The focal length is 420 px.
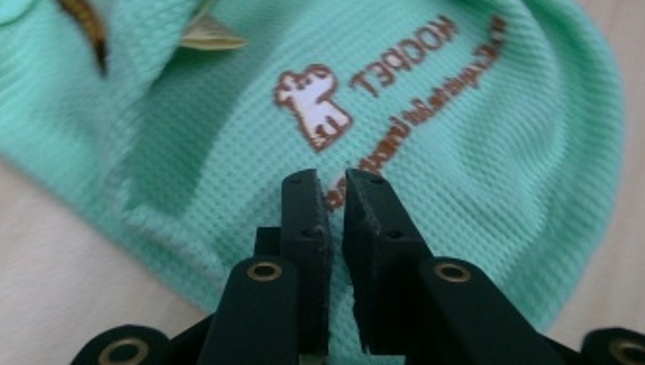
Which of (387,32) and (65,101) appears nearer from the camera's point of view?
(65,101)

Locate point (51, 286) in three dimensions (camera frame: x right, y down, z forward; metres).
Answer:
(-0.066, 0.025, 0.098)

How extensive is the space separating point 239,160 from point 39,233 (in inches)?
2.16

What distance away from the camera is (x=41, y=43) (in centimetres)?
9.6

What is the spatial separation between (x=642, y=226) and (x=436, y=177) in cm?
7.9

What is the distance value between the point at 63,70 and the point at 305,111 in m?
0.058

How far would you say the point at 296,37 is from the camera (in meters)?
0.112

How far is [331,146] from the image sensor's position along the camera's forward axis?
10.3cm

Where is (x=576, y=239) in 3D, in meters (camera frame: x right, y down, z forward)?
(0.059, 0.013, 0.103)

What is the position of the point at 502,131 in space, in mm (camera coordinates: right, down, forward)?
(47, -13, 113)

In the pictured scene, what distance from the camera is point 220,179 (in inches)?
3.74

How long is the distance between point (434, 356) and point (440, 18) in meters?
0.100

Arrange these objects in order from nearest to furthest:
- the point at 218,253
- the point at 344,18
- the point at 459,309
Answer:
the point at 459,309
the point at 218,253
the point at 344,18

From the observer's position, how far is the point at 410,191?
0.333ft

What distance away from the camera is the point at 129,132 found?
8.9 cm

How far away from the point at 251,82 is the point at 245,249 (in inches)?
1.63

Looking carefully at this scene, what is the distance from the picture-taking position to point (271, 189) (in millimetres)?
97

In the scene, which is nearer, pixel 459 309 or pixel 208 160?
pixel 459 309

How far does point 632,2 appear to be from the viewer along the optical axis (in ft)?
0.541

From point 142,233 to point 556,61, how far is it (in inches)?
4.79

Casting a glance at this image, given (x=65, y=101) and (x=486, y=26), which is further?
(x=486, y=26)

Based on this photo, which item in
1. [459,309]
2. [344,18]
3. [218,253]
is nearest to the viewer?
[459,309]

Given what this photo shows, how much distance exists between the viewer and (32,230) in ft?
0.331
